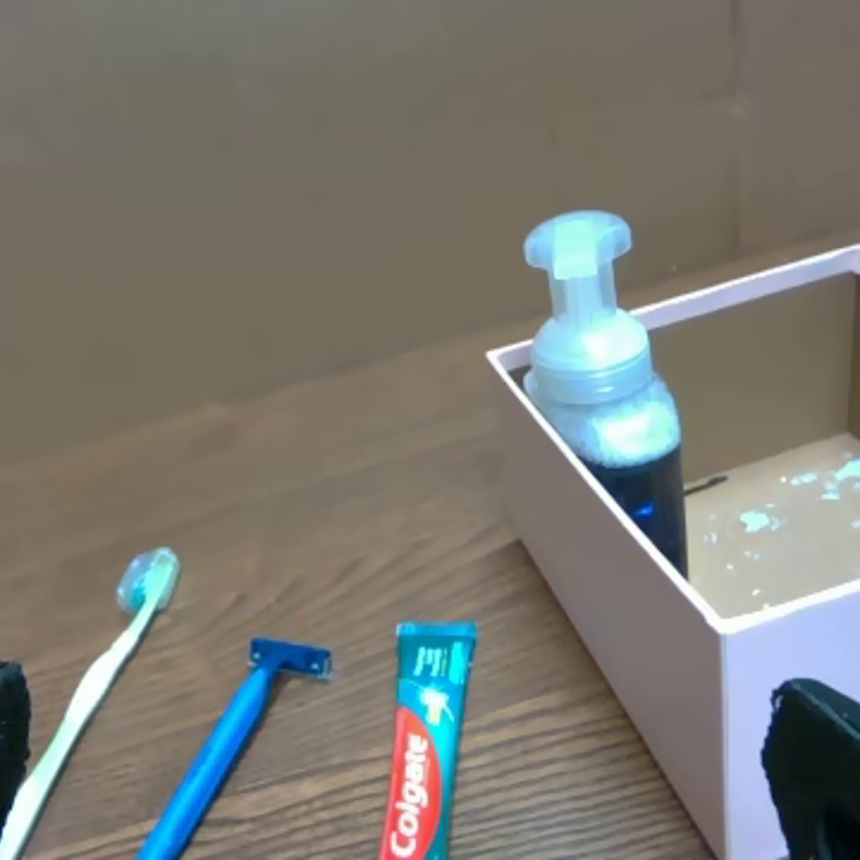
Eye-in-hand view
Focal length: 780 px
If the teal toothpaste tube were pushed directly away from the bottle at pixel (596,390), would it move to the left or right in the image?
Left

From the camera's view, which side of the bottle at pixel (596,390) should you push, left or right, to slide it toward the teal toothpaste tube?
Right

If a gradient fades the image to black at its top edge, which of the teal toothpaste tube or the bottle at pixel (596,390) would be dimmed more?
The bottle

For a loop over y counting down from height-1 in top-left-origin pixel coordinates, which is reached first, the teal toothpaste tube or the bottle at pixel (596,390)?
The teal toothpaste tube

